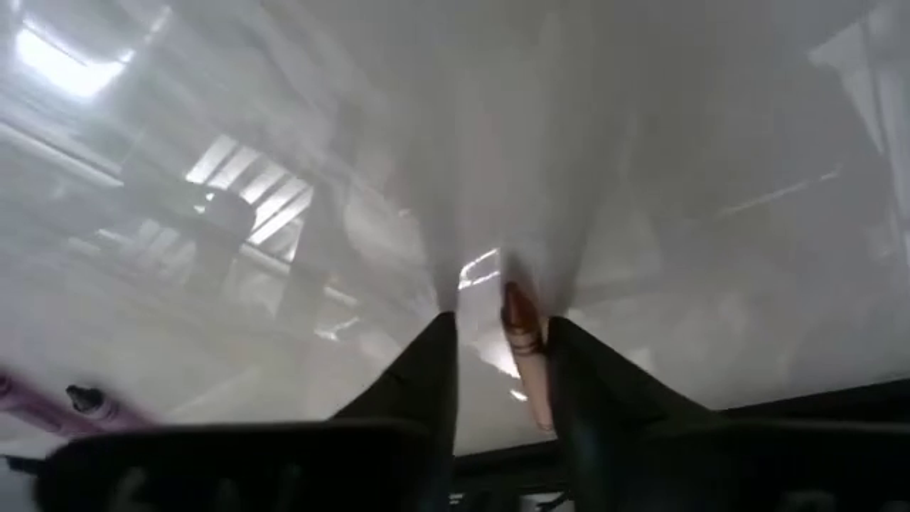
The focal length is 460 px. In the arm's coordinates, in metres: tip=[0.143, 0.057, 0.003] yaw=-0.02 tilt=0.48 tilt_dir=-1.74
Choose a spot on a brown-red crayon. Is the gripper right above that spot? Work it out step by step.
Brown-red crayon: pixel (522, 342)
Spot straight below the gripper: (504, 320)
Gap right in the image ≈ 0.005 m
Gap up in the image ≈ -0.001 m
Image right, in the arm's axes = (cos(yaw), sin(yaw)) = (cos(-0.02), sin(-0.02)) = (1.000, -0.020)
Image up, in the arm's axes = (-sin(yaw), cos(yaw)) = (0.020, 1.000)
Move = gap right · image right + gap up · image up = 0.005 · (1.000, -0.020) + (-0.001) · (0.020, 1.000) = (0.005, -0.001) m
Target = tip + move = (0.143, 0.057) + (0.005, -0.001) = (0.148, 0.056) m
Distance to move = √(0.005² + (-0.001)²) = 0.005 m
Lined up (within 0.02 m)? 0.005 < 0.02, so yes
